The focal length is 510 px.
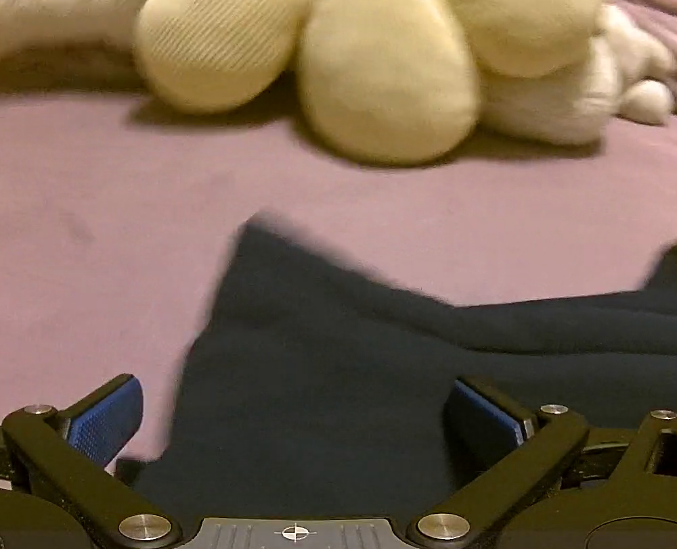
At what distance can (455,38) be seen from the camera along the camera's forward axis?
0.373 metres

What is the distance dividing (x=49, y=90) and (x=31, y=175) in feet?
0.917

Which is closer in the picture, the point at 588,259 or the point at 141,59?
the point at 588,259

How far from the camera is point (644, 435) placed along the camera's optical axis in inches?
3.27

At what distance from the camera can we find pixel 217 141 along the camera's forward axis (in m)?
0.421

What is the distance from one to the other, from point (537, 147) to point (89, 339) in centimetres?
40.4

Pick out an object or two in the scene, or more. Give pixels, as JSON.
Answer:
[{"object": "navy garment", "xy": [528, 372]}]

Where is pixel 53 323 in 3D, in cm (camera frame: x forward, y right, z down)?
(22.8, -14.5, 2.6)

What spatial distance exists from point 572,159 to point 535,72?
0.297 feet

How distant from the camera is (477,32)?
0.366 m

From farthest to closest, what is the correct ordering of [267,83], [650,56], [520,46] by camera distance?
[650,56], [267,83], [520,46]

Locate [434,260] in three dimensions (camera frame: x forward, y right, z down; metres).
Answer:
(0.294, 0.057, -0.008)

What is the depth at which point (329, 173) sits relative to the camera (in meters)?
0.382

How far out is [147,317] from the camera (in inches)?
9.39

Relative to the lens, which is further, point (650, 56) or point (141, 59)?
point (650, 56)

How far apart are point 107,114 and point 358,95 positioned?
275 millimetres

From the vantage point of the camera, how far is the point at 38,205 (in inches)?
12.58

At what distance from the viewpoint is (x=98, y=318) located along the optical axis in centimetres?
23.4
